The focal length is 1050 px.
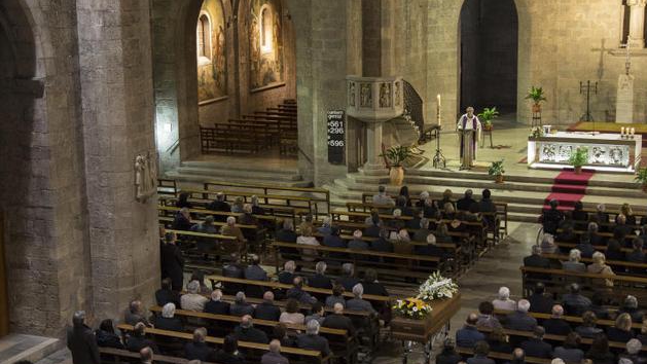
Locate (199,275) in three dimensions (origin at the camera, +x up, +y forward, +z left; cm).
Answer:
(-155, 1740, 207)

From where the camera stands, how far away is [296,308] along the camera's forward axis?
15.4 meters

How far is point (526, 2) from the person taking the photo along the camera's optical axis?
32.3 m

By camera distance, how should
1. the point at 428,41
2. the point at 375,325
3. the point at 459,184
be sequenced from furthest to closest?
1. the point at 428,41
2. the point at 459,184
3. the point at 375,325

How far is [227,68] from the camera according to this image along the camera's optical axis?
3411cm

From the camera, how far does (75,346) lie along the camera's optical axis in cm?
1449

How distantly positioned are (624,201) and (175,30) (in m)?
13.0

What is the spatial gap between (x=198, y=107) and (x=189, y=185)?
307cm

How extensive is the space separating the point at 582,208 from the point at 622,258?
3.47 metres

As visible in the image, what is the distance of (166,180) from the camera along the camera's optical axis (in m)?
26.1

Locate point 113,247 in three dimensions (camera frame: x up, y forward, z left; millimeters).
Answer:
(-1089, 17458, 3500)

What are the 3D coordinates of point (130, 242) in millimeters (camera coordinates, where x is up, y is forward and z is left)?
(-1009, 17551, 3243)

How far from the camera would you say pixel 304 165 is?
2798 centimetres

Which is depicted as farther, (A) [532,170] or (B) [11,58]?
(A) [532,170]

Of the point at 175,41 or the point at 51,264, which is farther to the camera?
the point at 175,41

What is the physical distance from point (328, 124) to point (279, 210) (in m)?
4.44

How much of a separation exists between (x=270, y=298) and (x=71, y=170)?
4.11m

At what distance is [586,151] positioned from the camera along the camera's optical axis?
85.0ft

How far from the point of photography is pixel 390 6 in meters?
26.9

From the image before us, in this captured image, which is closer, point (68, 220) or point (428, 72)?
point (68, 220)

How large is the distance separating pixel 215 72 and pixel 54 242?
17256mm

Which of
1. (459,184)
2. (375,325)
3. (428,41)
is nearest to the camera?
(375,325)

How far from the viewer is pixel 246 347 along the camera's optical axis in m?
14.6
